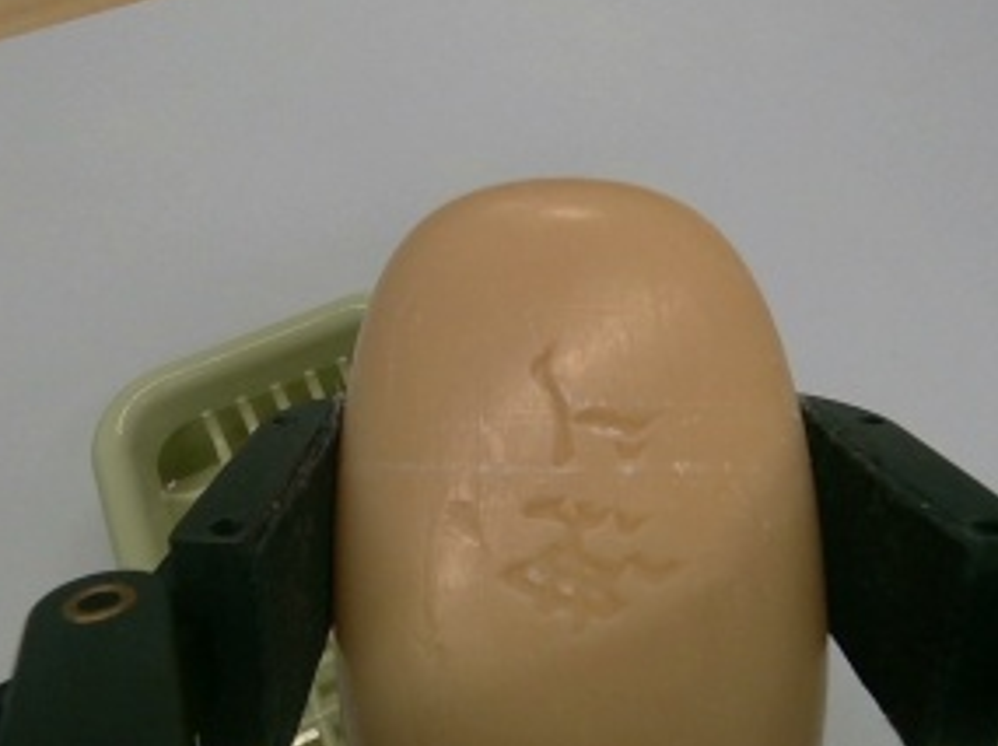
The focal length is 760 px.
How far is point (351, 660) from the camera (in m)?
0.077
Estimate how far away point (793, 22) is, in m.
0.288
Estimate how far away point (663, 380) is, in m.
0.080
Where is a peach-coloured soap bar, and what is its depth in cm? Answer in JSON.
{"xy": [583, 625], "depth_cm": 7.1}
